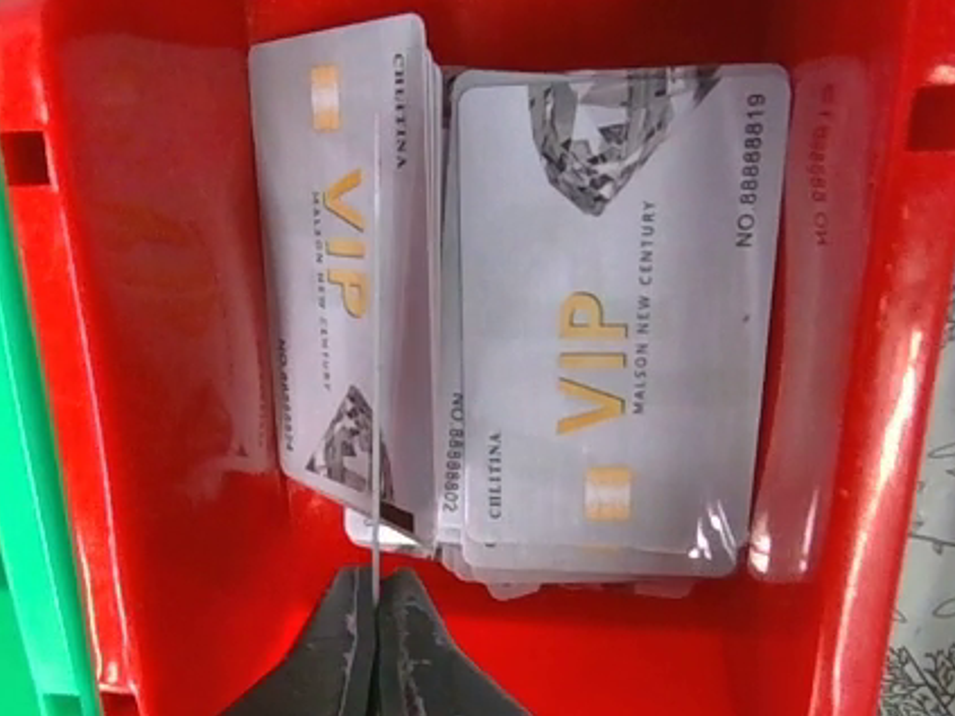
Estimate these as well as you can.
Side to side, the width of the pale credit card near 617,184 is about 5.4 centimetres.
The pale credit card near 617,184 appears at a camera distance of 16.6 centimetres.
